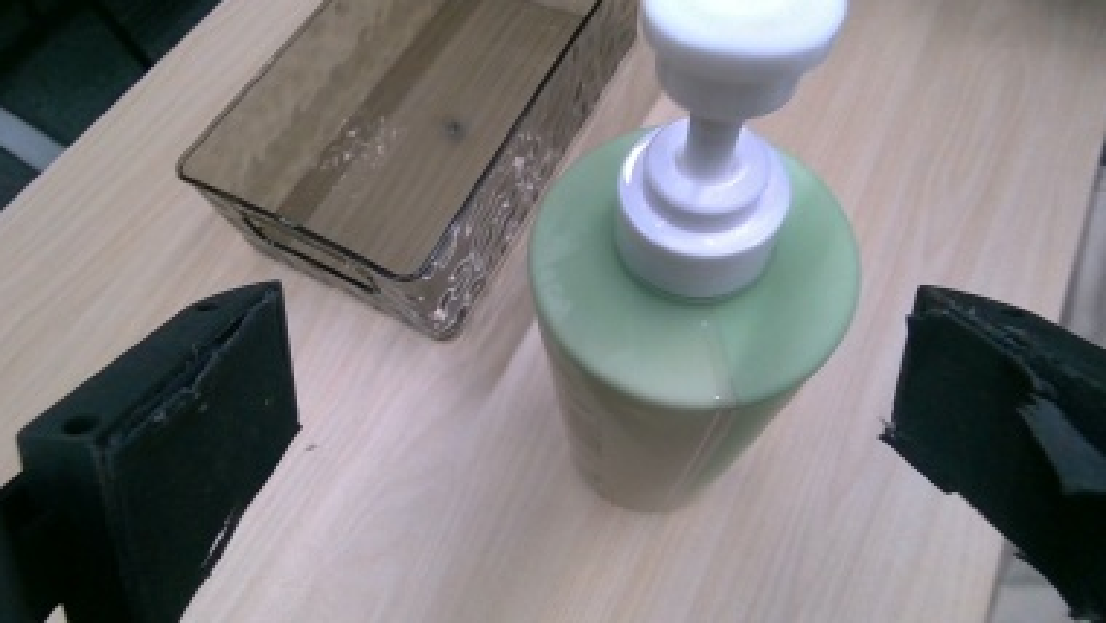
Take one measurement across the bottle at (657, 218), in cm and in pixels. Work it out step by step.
Real span ≈ 7.3 cm
Edges: (539, 218), (845, 218)
Apparent span = 845 - 539 = 306 px
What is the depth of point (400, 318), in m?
0.350
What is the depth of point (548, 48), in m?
0.439
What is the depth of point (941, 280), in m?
0.333
